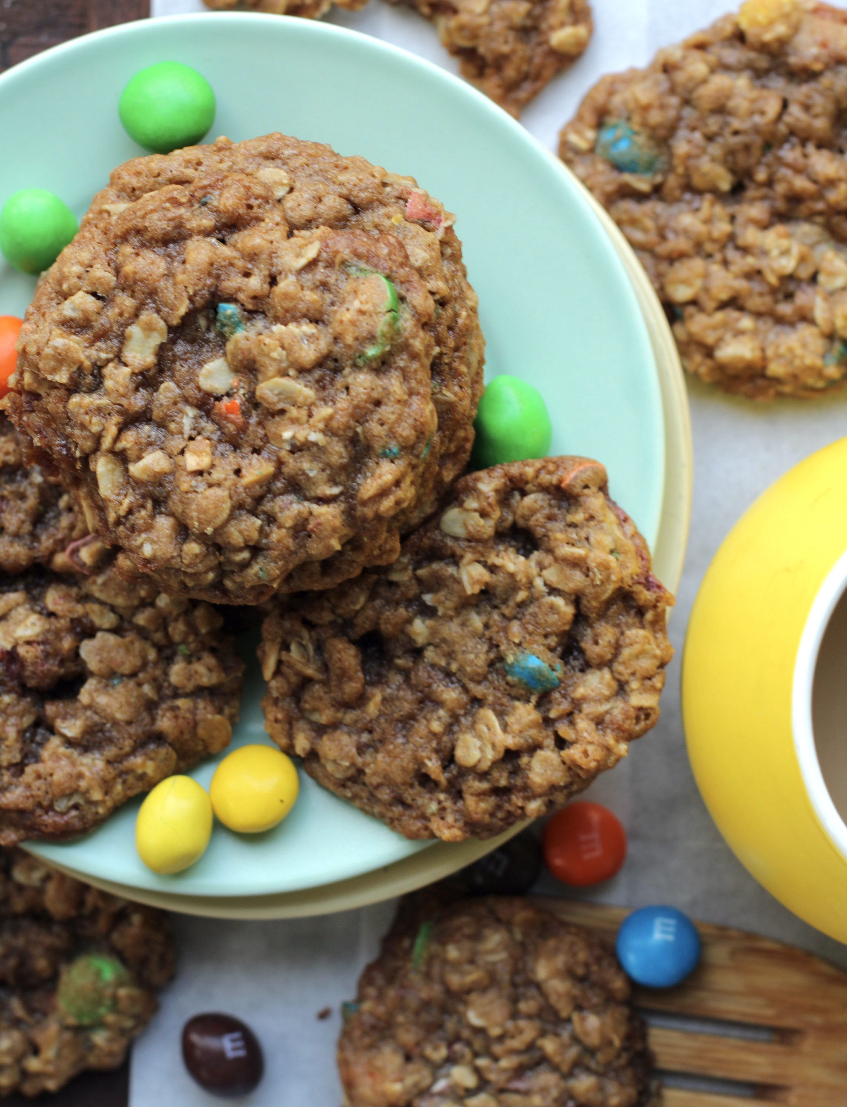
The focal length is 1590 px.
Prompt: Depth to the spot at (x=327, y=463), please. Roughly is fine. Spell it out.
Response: Twenty-one centimetres

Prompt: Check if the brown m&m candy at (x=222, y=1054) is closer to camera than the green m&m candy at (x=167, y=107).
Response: No

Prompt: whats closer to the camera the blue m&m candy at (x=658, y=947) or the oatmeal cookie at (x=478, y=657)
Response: The oatmeal cookie

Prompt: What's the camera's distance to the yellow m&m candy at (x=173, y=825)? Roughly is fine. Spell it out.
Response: Twenty-four centimetres

